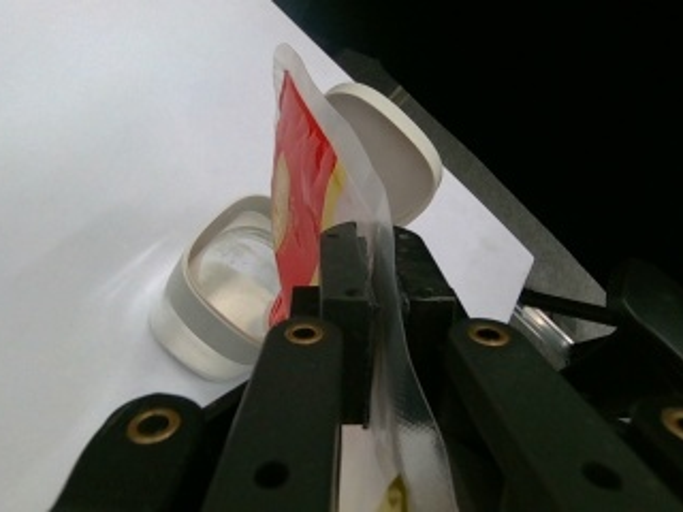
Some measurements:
Measured from the camera, the spot at pixel (90, 80) is 333 millimetres away.
The difference in camera distance, the spot at pixel (126, 84) minus the spot at pixel (500, 397), is 284 millimetres.
The camera's distance to the spot at pixel (84, 137) comes out to 314 millimetres.
The straight-line distance between the spot at pixel (506, 438) and the spot at pixel (126, 84) is 376 millimetres.
Along the camera's viewing axis, the spot at pixel (208, 184) is 348 millimetres out.
From where the picture was taken, the spot at pixel (400, 338) is about 82 millimetres away.
Measured from the camera, the spot at pixel (506, 438) is 57 millimetres away.
The distance separating the spot at pixel (84, 137) and the spot at pixel (90, 80) is roughly 52 millimetres.
